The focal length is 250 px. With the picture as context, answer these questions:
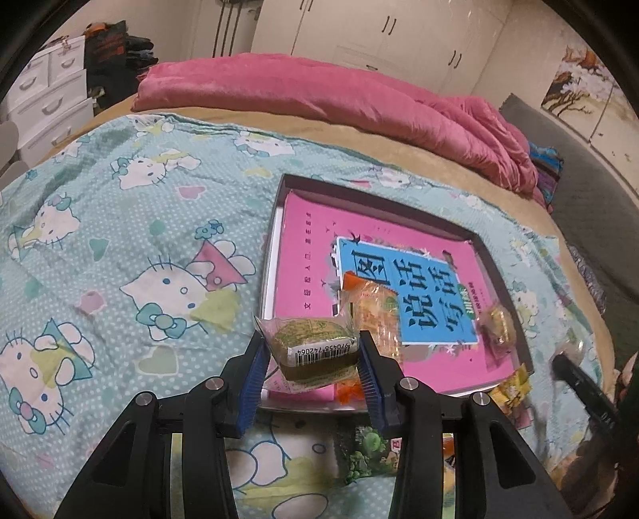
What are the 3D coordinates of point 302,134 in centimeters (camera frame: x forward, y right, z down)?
(39.4, -2.3, -25.1)

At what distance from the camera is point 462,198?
0.44m

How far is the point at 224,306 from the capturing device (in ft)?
0.60

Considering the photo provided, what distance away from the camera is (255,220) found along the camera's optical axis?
0.785 ft

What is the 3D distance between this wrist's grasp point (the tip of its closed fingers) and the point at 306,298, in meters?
0.07

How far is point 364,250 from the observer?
0.26 metres

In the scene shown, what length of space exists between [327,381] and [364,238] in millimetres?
189

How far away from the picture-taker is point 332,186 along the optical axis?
0.882 ft

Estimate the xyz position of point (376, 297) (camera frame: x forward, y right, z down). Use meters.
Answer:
(0.190, 0.048, 0.019)

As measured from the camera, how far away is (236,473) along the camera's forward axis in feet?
0.36

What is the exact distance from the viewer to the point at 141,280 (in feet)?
0.56

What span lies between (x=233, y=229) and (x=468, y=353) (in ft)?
0.89

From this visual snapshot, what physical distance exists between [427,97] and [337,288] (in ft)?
4.00

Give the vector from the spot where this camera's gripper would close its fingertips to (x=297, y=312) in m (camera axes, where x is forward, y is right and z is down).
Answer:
(0.060, -0.013, -0.005)

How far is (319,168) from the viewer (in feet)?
1.11

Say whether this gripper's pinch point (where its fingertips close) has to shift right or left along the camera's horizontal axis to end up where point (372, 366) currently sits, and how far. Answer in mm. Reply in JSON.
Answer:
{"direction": "right", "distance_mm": 23}

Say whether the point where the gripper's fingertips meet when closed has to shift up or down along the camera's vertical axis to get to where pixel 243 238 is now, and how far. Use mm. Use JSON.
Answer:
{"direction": "up", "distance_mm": 68}

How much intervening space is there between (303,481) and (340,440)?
0.127ft

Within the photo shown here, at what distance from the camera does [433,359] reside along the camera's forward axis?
0.20m

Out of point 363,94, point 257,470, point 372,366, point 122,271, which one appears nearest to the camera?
point 372,366

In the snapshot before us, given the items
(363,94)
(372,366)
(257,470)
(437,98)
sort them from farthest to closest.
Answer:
(437,98) > (363,94) > (257,470) > (372,366)

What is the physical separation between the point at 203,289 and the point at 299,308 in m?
0.08

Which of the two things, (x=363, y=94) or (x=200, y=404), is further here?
(x=363, y=94)

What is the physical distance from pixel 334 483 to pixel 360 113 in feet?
2.07

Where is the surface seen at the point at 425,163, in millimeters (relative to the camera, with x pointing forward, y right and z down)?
(494, 258, -256)

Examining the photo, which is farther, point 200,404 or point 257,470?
point 257,470
